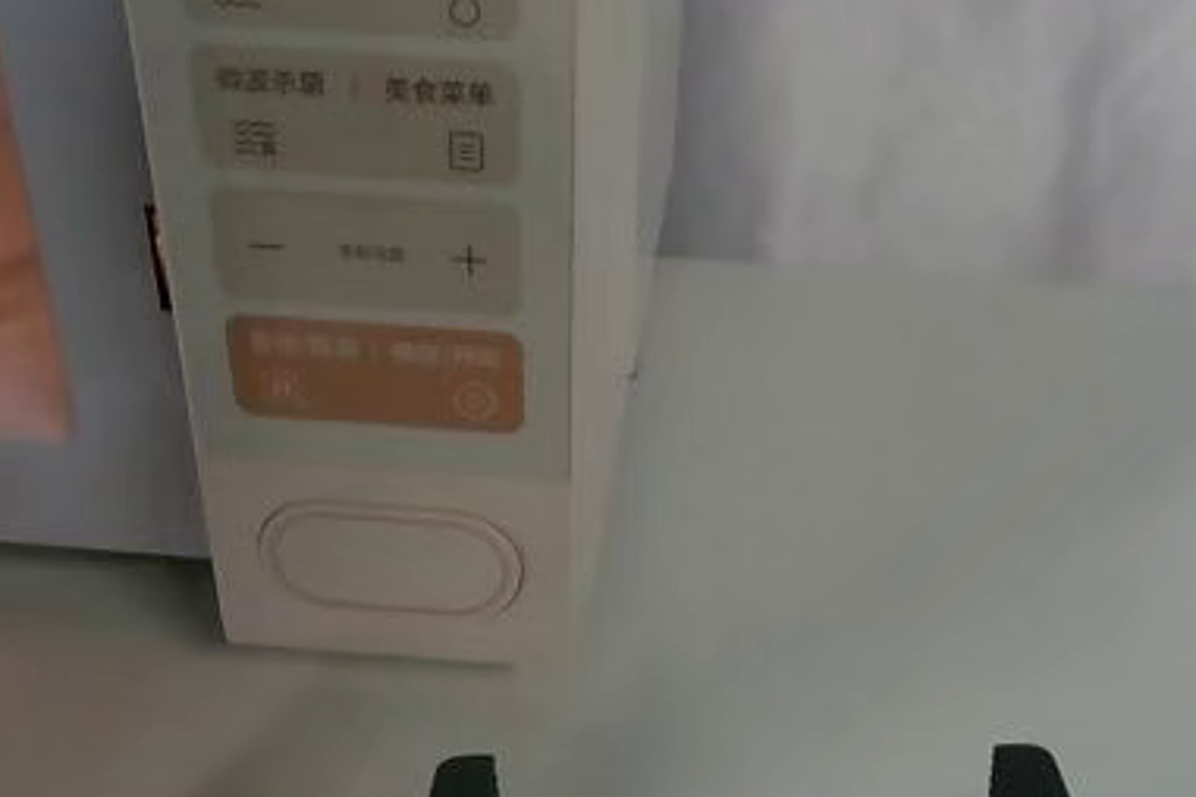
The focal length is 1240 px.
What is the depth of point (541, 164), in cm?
22.0
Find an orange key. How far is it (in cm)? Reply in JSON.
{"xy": [378, 378], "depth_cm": 24.2}
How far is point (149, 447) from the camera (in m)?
0.28
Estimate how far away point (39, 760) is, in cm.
26.3
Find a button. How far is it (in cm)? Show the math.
Position in the image: (384, 553)
Endpoints: (260, 550), (523, 568)
Apparent span = sqrt((523 - 260)**2 + (568 - 550)**2) = 264 px
True span ~ 5.7 cm
Distance = focal length * true span / apparent span = 1240 * 5.7 / 264 = 26.8 cm
